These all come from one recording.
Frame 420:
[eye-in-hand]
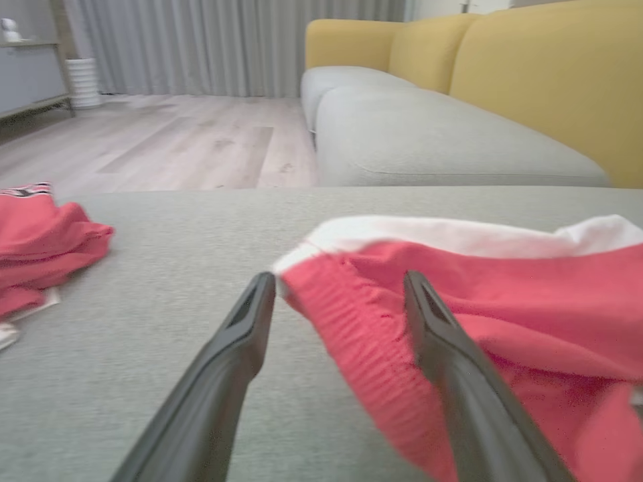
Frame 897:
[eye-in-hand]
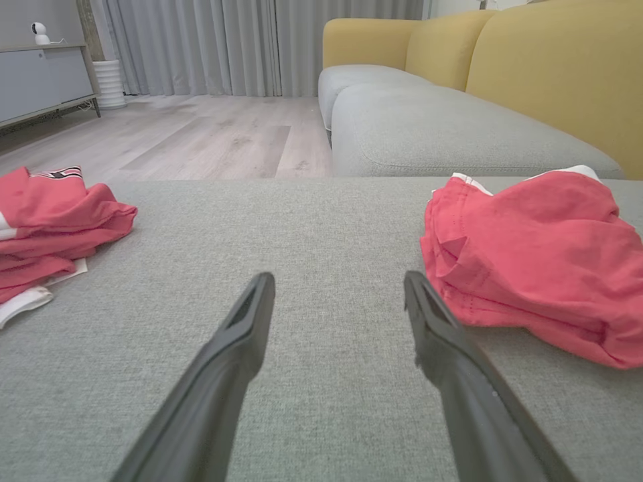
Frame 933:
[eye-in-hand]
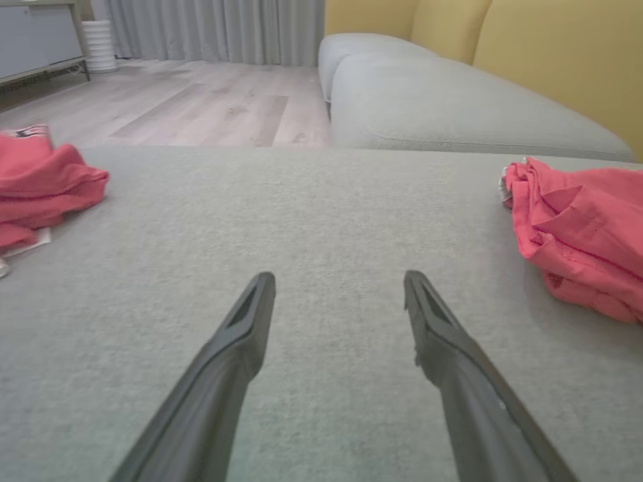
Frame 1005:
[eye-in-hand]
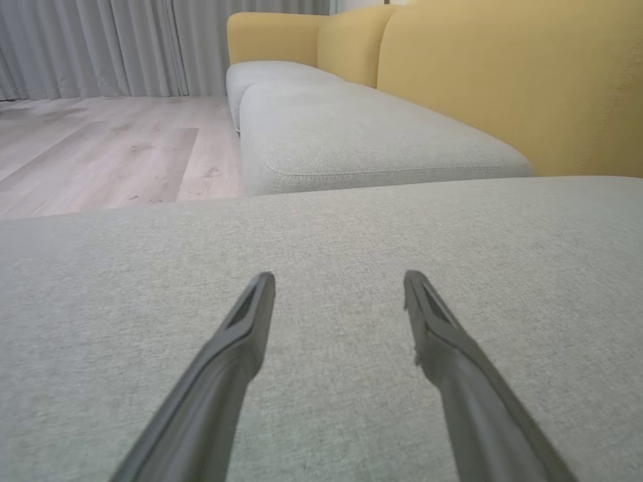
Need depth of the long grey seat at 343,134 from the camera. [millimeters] 627
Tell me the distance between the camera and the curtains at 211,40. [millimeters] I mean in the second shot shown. 3283
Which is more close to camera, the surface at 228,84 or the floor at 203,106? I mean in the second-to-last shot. floor at 203,106
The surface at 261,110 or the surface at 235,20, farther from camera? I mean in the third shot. surface at 235,20
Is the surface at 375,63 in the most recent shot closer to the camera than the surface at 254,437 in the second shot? No
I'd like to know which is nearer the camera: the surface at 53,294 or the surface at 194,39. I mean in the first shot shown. surface at 53,294
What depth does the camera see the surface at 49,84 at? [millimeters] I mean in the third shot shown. 2336
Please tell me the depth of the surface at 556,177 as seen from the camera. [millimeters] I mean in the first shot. 598
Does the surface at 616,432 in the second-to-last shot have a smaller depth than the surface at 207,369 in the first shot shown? No
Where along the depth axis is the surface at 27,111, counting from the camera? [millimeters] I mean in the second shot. 1892
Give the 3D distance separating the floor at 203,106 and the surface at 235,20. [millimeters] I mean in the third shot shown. 1787
